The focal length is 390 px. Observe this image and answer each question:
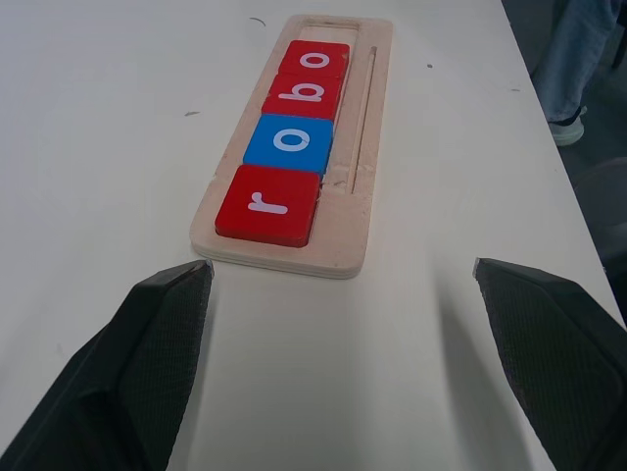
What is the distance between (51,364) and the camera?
98mm

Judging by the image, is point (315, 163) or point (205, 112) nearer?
point (315, 163)

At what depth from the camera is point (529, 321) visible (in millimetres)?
79

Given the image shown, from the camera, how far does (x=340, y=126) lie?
5.74 inches

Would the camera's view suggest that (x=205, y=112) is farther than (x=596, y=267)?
Yes

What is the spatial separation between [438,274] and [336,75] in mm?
93

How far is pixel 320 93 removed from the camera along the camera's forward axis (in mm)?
151

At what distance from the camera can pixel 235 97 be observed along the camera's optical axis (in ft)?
0.556

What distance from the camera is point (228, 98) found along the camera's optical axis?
16.9 cm

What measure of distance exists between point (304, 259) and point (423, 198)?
50 millimetres

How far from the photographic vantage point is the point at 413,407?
0.312 feet

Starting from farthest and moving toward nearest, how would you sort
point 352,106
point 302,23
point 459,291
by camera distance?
point 302,23, point 352,106, point 459,291

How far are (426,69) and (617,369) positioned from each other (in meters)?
0.159

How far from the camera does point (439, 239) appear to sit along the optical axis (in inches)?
4.90

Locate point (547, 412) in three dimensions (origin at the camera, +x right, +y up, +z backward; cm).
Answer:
(4.5, -3.3, -7.3)

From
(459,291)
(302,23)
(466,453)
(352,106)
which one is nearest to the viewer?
(466,453)

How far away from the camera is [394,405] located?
0.096 metres

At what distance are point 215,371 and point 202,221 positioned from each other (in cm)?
4.6

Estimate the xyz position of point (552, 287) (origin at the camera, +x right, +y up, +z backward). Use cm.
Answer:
(4.7, -1.0, -7.4)

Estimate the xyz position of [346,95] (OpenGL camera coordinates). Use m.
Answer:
(0.014, 0.058, -0.158)

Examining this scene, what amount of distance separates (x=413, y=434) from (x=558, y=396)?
0.115 ft

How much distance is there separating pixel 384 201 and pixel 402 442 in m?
0.074

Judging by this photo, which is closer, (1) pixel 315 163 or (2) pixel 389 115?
(1) pixel 315 163
